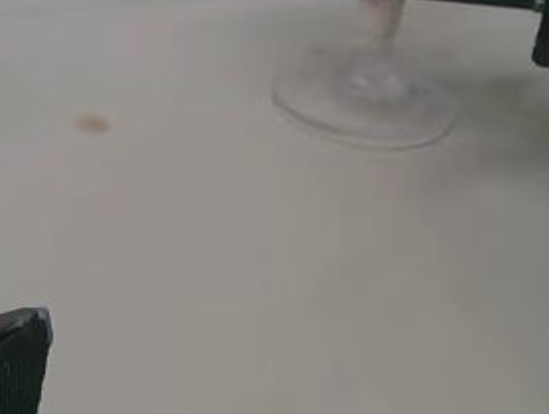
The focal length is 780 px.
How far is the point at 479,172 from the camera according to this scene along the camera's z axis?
11.26 inches

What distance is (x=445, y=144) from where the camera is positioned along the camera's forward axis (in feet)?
0.98

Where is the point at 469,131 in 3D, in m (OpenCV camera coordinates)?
(0.076, -0.029, 0.311)

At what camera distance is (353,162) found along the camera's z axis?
28.0 cm

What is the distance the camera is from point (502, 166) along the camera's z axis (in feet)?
0.96

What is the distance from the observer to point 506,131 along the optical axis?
314mm

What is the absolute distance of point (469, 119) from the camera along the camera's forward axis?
0.32m

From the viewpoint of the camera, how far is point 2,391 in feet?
0.27

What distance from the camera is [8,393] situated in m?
0.09

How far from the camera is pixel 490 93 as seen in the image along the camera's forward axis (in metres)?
0.34
